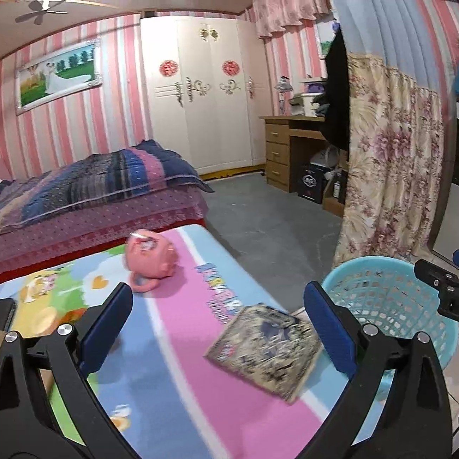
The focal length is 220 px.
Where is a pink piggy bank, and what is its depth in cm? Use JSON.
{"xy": [151, 256], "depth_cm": 32.4}
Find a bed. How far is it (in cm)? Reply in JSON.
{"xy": [69, 198], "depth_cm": 91.1}
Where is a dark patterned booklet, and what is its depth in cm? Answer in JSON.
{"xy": [266, 344], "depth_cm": 20.9}
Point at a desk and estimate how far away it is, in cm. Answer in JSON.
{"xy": [291, 152], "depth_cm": 184.0}
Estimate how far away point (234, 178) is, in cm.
258.0
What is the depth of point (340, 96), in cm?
98.6
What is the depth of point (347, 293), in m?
0.329
